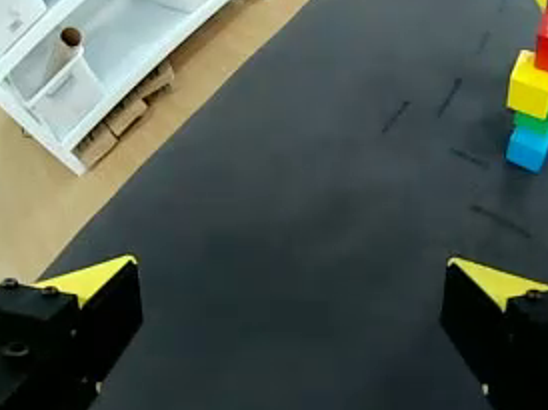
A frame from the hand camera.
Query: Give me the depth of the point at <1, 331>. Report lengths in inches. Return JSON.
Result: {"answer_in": 2.8}
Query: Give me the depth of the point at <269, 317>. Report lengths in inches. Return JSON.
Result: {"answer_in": 12.1}
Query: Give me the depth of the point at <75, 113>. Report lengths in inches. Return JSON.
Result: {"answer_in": 54.4}
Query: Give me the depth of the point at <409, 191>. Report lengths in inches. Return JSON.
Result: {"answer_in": 12.4}
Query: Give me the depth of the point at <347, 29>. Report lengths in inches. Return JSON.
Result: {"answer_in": 16.3}
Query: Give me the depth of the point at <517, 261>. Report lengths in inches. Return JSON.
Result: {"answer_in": 10.3}
